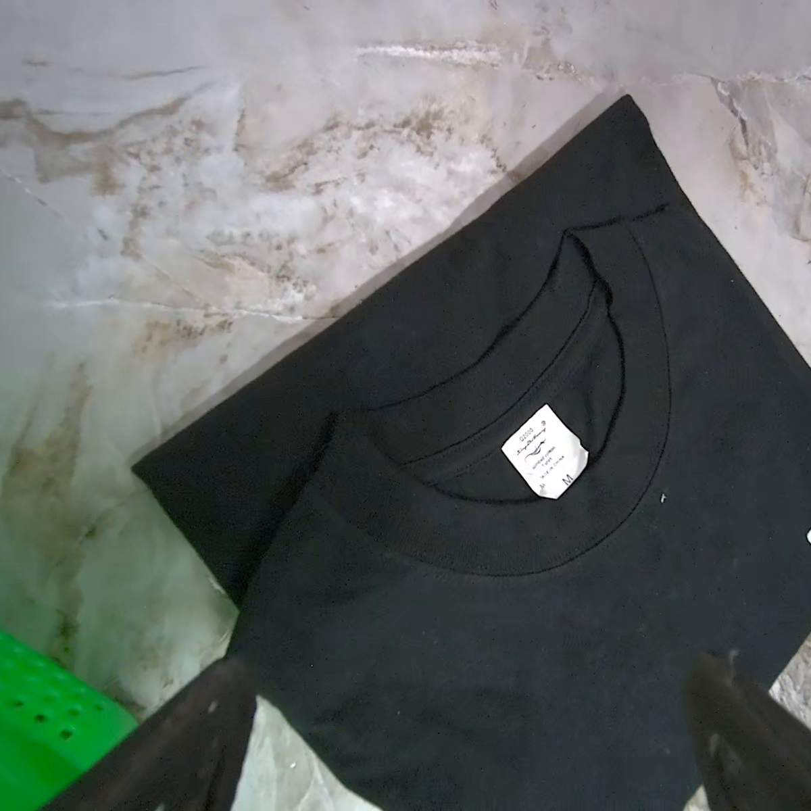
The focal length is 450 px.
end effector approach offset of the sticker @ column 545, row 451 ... 0.105 m
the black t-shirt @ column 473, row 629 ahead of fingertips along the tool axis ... 0.059 m
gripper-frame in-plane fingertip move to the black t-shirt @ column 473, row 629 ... 0.001 m to the right; 0.059 m down
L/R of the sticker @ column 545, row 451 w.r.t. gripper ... right
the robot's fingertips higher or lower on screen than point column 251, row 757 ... higher
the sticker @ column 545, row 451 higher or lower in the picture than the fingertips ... higher
